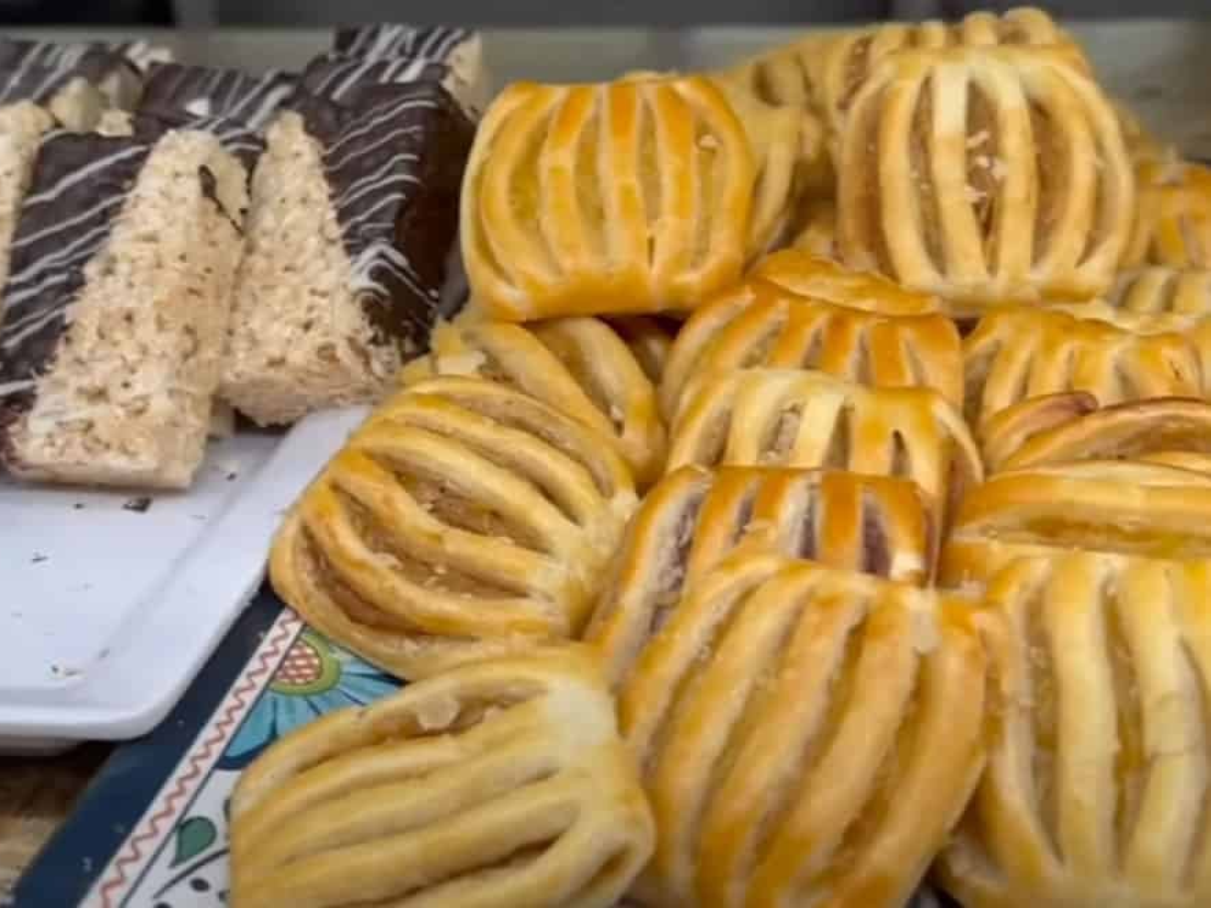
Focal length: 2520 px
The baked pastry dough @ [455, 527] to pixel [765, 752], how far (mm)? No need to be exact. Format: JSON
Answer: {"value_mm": 113}
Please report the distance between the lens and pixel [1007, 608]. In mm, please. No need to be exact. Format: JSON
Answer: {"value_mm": 507}
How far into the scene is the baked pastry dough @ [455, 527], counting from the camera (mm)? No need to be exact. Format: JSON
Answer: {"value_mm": 575}
